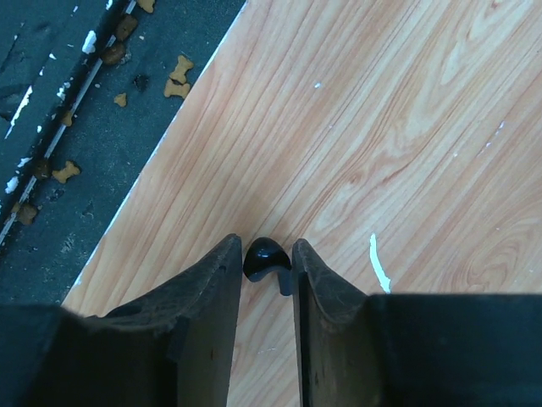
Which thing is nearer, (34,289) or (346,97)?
(346,97)

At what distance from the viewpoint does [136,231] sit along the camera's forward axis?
5.70 inches

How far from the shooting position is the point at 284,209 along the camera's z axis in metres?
0.152

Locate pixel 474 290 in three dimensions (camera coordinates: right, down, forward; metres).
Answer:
(0.104, 0.044, 0.182)

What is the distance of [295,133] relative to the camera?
0.144m

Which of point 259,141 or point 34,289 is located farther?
point 34,289

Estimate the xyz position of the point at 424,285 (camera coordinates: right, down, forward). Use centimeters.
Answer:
(7.5, 4.0, 17.6)

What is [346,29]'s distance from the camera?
136 mm

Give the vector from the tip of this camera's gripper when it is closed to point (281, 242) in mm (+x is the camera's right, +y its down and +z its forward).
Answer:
(7, -1, 7)

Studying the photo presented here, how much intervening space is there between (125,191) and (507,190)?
0.575ft

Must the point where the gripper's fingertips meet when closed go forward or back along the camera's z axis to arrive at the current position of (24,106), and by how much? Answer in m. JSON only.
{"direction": "back", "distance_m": 0.023}

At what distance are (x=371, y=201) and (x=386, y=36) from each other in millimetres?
67

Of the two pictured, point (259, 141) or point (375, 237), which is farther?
point (375, 237)

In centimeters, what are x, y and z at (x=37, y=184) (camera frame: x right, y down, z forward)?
(-9.7, -0.8, 15.3)

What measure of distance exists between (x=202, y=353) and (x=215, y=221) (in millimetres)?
70

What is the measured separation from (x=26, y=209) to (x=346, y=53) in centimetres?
14.5

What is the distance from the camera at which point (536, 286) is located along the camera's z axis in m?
0.188

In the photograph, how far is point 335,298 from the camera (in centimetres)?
8.3

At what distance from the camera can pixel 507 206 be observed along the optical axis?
17.0 cm

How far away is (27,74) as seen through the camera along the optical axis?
0.124 m

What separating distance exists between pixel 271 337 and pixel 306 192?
71 millimetres

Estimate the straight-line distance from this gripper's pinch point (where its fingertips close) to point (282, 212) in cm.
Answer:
1.5

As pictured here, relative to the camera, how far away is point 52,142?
0.149m

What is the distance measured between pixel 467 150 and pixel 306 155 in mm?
74

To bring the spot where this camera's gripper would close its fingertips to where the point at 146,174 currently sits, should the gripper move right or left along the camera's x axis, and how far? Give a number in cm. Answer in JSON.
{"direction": "left", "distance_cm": 4.5}
